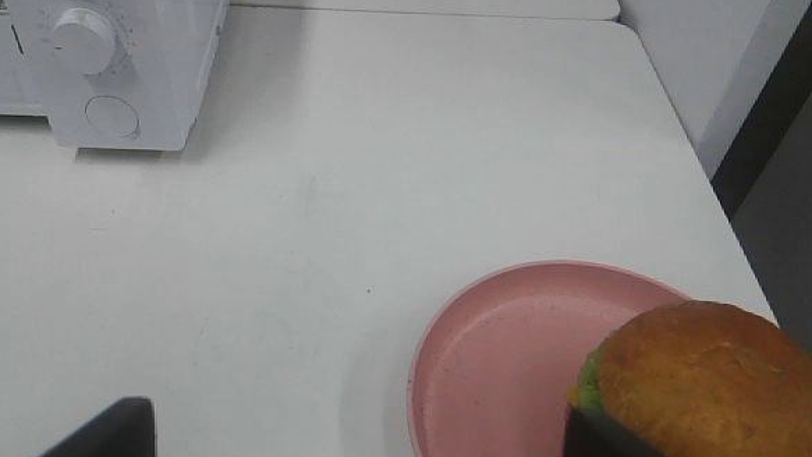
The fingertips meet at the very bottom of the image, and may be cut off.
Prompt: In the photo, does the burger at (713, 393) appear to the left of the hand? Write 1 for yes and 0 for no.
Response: 0

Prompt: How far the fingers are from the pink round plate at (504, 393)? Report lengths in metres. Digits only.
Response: 0.294

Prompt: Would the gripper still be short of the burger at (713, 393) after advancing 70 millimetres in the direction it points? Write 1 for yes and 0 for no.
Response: 1

